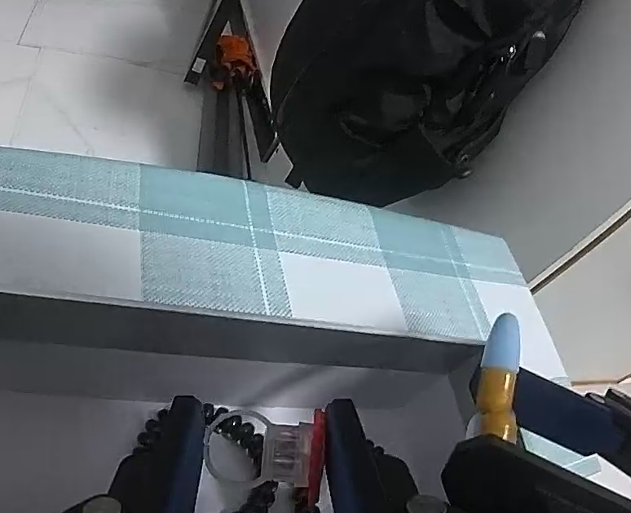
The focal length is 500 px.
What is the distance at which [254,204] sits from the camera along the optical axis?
263 millimetres

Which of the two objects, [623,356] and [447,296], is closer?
[447,296]

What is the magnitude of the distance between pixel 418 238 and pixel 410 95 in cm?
17.8

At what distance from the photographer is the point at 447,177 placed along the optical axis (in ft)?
1.545

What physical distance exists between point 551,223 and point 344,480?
41.9 cm

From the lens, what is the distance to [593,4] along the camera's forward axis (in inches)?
15.48

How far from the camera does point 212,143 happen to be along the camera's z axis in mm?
929

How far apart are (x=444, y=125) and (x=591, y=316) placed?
0.341 metres

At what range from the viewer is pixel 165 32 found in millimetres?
1140

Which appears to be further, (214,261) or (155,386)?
(214,261)

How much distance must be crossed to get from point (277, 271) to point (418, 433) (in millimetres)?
101

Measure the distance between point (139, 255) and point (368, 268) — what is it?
0.127 m

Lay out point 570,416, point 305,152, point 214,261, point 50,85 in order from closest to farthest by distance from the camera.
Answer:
point 570,416 < point 214,261 < point 305,152 < point 50,85

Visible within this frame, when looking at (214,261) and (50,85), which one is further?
(50,85)

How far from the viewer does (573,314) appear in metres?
0.561

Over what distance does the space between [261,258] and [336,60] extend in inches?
11.99

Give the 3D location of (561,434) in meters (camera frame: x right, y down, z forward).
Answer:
(0.085, 0.058, 0.149)

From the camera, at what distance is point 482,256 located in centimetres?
35.0

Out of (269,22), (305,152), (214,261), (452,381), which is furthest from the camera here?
(269,22)

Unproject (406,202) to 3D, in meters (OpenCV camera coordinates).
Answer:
(0.112, -0.067, 0.612)

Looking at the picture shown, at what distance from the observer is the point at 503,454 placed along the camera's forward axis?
95 mm

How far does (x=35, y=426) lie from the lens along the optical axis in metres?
0.139

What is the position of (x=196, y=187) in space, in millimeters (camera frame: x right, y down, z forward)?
(-60, -35, 248)
